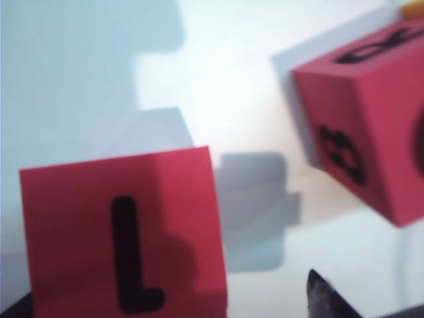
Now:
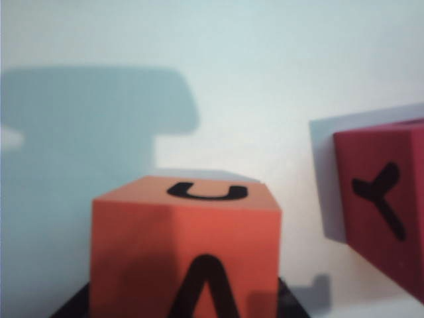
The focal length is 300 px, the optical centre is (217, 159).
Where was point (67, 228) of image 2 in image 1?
out of view
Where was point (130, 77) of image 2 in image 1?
out of view
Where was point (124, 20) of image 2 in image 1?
out of view
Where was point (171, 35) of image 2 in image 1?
out of view
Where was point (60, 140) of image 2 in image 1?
out of view
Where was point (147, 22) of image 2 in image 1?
out of view
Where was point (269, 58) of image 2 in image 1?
out of view
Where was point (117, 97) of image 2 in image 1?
out of view
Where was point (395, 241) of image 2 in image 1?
on the gripper
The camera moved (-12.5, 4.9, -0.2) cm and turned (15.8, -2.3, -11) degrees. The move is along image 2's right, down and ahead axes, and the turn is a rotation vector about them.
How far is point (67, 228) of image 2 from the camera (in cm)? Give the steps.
In image 1: out of view, so can't triangulate
Depth by eye ≈ 13.3 cm
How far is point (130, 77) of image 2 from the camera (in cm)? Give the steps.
In image 1: out of view, so can't triangulate
Depth by eye ≈ 13.0 cm
